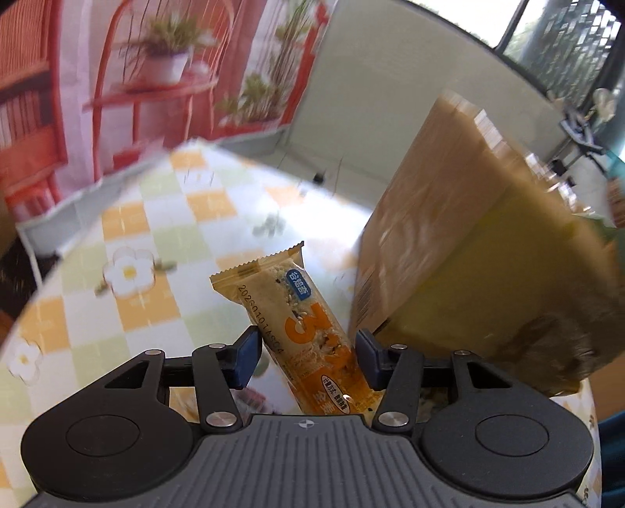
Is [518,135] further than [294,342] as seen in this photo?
Yes

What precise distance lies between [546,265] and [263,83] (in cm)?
113.9

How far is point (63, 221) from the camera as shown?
2.164ft

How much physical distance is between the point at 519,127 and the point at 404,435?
1815mm

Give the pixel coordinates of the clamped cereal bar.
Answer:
(300, 332)

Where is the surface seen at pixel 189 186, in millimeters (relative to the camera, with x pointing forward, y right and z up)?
(347, -159, 104)

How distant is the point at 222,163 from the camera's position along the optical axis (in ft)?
1.323

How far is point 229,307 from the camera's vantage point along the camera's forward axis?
0.259 metres

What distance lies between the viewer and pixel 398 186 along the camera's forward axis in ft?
0.944

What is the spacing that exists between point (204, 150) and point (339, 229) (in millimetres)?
248

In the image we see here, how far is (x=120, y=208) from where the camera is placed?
28.6cm

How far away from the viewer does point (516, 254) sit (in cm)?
14.1

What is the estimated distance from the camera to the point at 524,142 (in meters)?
1.236

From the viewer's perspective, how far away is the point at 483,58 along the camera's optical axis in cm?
101.1

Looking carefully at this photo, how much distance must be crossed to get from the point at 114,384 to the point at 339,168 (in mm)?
1616

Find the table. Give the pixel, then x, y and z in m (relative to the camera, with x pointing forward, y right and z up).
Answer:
(156, 250), at (0.269, -0.159, 0.016)

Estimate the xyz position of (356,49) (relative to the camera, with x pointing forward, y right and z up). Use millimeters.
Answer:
(1157, 228, 1086)

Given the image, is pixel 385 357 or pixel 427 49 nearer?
pixel 385 357

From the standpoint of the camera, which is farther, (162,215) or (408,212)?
(162,215)
